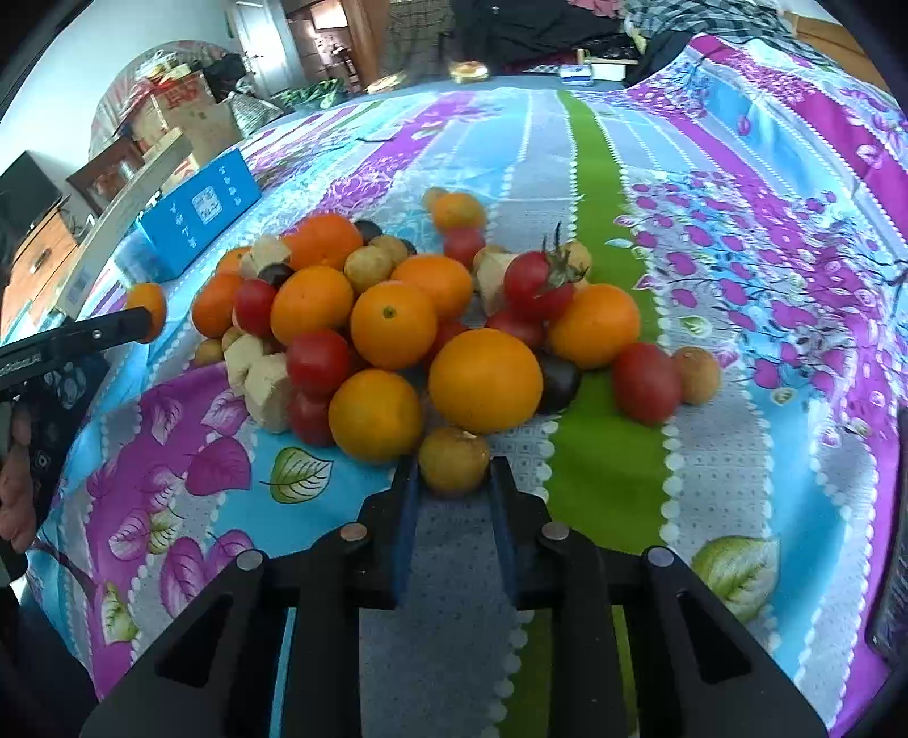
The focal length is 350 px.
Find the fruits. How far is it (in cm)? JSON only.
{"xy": [398, 318], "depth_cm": 11.7}
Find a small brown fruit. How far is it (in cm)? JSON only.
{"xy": [454, 460], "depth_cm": 11.1}
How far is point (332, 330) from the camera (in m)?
0.13
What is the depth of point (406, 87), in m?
0.75
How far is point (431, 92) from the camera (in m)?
0.64
